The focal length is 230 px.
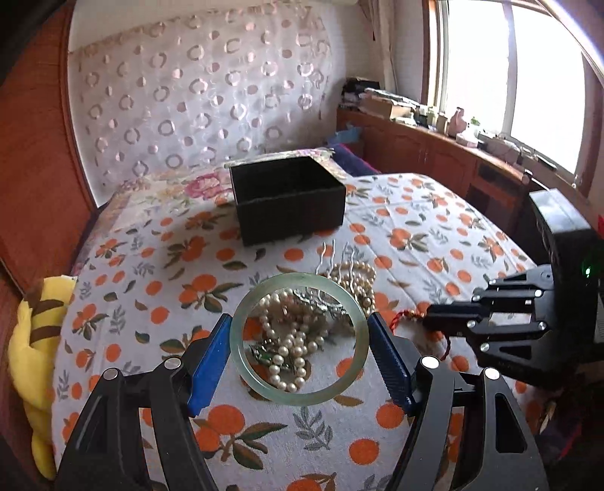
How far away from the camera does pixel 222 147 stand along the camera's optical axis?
1830mm

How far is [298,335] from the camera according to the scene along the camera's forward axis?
0.175 m

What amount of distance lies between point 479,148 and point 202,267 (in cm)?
169.4

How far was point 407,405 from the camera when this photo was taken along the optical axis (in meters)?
0.056

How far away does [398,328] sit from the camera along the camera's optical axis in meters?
0.187

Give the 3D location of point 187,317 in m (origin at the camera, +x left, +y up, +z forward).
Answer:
(0.108, -0.056, 0.195)

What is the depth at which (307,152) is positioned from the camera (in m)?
1.374

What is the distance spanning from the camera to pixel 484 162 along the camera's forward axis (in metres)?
0.898

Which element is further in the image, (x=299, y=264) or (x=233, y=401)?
(x=299, y=264)

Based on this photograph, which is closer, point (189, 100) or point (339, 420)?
point (339, 420)

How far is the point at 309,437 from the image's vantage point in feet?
0.402

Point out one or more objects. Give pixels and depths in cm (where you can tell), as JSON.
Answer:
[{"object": "green bangle", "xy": [299, 339]}, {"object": "black box", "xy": [289, 198], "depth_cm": 24.3}]

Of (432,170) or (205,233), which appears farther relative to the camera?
(432,170)

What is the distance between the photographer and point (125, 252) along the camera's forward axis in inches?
10.41

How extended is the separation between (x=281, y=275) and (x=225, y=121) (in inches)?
81.40

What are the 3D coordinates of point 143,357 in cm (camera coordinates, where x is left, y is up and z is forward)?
(14.1, -9.0, 15.8)

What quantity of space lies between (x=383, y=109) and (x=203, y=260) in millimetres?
1846

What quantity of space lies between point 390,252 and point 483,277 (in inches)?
5.22
